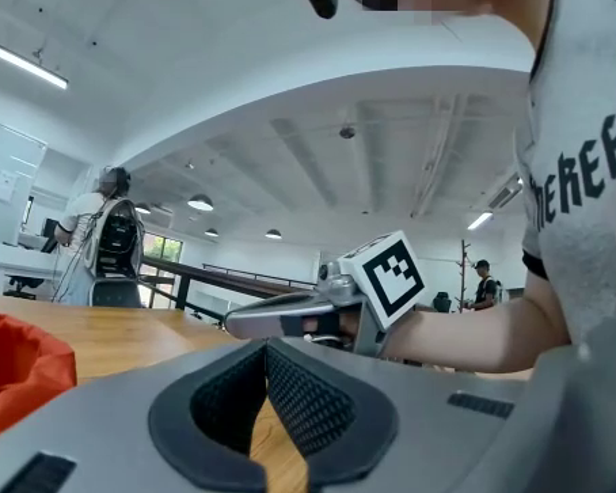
Is the surface at (388, 139) or is the surface at (296, 269) the farther one from the camera? surface at (296, 269)
I'm trying to tell which is farther from the camera, the surface at (415, 113) or the surface at (428, 251). surface at (428, 251)
What is the Euclidean distance between the surface at (388, 139) and the surface at (232, 125) (m)? Number only. 2.53
Measured from the camera, is the surface at (232, 125) farther than the surface at (436, 182)? Write 1 for yes and 0 for no. 0
Checking: how far is the surface at (415, 113) from the surface at (296, 269) (m)? Number only. 4.55
How far does the camera sit from the surface at (210, 223) (m)? Number only. 5.60
Using depth, how far is the surface at (436, 182) from the surface at (210, 223) (m)? Number only. 5.77
